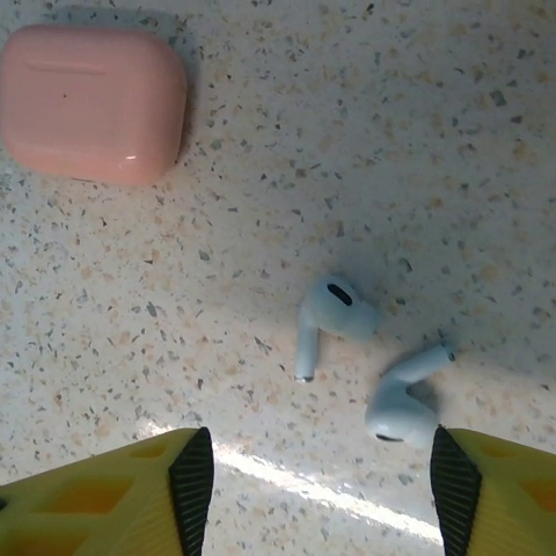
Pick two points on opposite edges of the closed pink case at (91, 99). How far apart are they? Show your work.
True size ≈ 4.3 cm
Edge pixels: (87, 179), (96, 28)
Size in the image = √((96 − 87)² + (179 − 28)²) = 151 px
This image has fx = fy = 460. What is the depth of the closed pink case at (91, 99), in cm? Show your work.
Distance from the camera = focal length × true size ÷ size in the image = 460 × 4.3 ÷ 151 = 13.1 cm
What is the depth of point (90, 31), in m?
0.129
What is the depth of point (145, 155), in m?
0.131
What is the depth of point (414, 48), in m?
0.127
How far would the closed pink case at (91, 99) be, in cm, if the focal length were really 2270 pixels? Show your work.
Distance from the camera = focal length × true size ÷ size in the image = 2270 × 4.3 ÷ 151 = 64.6 cm
